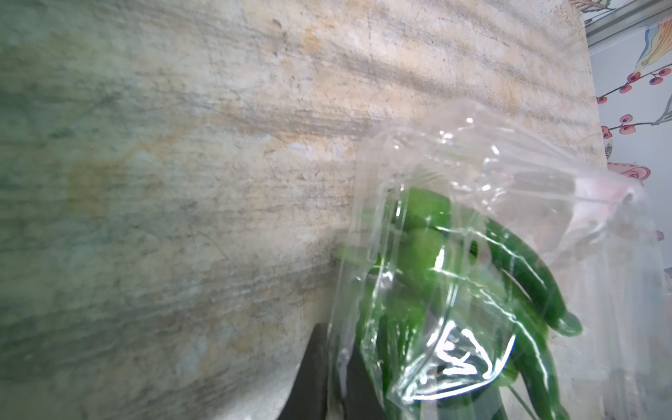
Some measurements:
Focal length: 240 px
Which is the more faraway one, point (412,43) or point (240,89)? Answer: point (412,43)
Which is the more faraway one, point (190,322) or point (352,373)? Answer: point (190,322)
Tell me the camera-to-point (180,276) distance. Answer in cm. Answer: 8.9
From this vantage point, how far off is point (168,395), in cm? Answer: 8.4
